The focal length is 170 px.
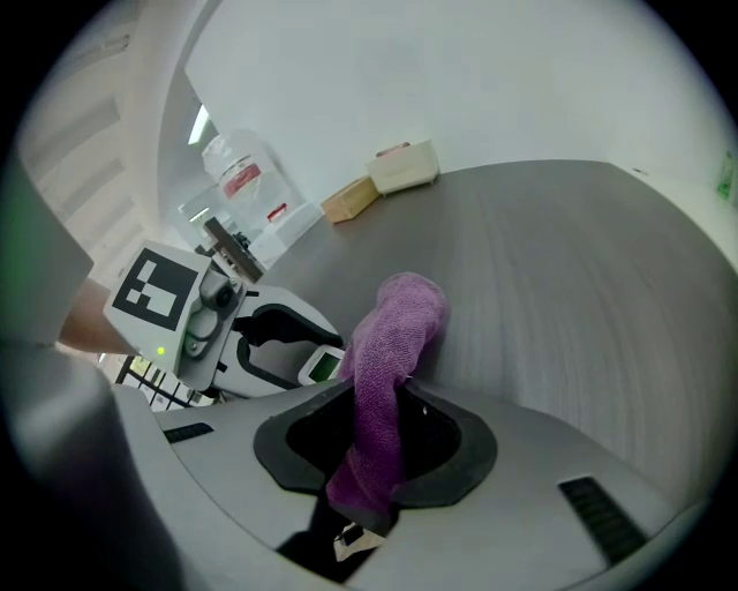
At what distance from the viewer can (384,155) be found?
0.44 meters

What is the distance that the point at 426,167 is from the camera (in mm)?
438

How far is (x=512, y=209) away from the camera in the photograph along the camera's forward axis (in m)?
0.23

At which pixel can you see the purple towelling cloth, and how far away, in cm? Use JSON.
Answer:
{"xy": [390, 346], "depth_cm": 9.7}

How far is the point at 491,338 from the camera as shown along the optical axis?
5.09 inches

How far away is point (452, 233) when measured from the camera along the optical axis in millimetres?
255

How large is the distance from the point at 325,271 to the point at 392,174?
39.0 centimetres

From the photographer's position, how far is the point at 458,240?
23.7 cm

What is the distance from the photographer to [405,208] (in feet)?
1.36

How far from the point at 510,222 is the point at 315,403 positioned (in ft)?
1.05

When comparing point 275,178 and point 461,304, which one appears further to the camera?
point 275,178

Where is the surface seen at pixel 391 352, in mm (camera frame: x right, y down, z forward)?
(10, 34, 96)

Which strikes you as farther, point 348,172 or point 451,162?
point 348,172

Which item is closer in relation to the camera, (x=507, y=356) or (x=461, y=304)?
(x=507, y=356)

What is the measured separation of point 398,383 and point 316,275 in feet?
1.02

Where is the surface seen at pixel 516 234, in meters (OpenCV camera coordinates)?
(0.196, -0.080, 0.193)

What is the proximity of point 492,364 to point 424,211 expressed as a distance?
33.5 cm

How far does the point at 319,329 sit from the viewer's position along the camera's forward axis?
169 millimetres
